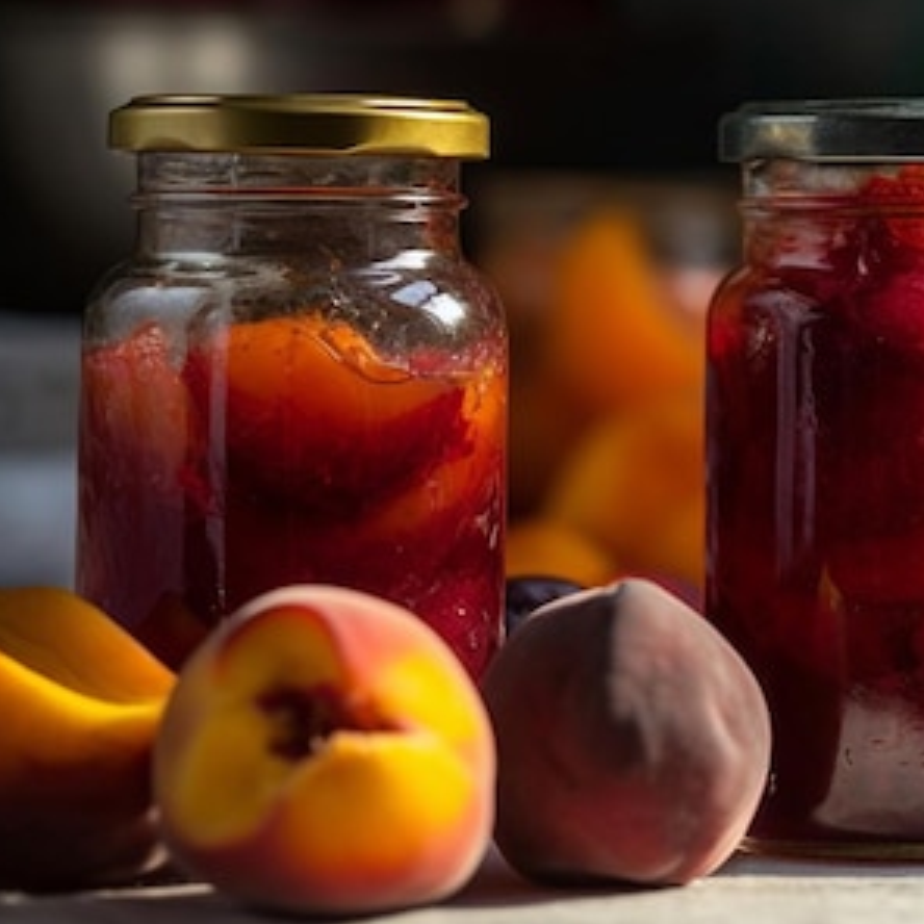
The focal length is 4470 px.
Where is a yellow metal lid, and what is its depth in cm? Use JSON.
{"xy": [301, 126], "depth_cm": 86.1}
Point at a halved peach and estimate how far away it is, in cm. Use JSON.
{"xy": [326, 756], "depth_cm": 79.8}
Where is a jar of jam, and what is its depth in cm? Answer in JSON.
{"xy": [906, 476], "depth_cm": 87.1}
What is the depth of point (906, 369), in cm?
87.3
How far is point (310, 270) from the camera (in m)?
0.88
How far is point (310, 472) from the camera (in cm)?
86.3
